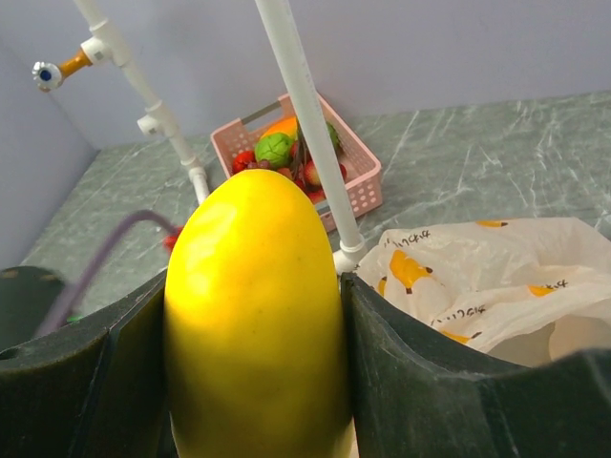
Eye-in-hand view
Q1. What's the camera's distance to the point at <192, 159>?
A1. around 788 mm

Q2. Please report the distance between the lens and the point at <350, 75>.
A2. around 739 mm

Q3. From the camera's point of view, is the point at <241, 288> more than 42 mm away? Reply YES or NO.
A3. YES

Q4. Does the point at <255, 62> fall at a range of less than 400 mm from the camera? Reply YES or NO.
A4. NO

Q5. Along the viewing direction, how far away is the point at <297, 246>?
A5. around 108 mm

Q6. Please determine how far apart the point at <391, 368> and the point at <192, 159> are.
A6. around 763 mm

